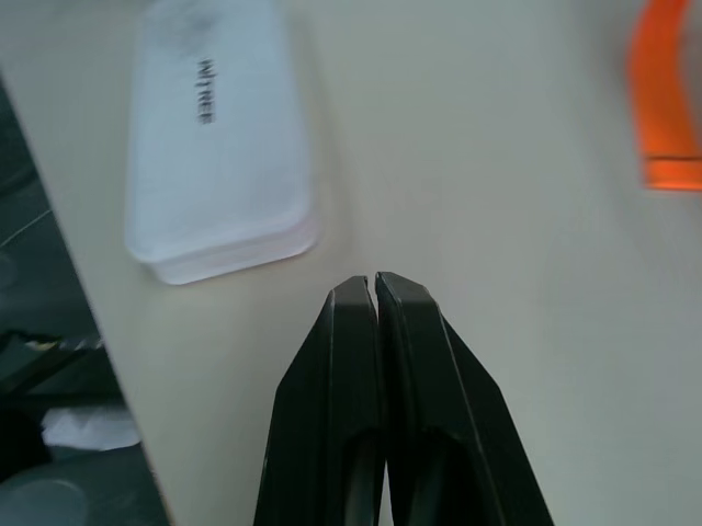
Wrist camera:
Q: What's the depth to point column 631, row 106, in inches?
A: 7.8
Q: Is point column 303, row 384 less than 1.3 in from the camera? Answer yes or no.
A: No.
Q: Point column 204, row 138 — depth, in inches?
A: 6.5
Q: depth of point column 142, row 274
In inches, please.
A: 7.0
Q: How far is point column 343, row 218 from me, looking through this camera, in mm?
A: 177
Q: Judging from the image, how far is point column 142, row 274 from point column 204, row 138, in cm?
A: 6.1
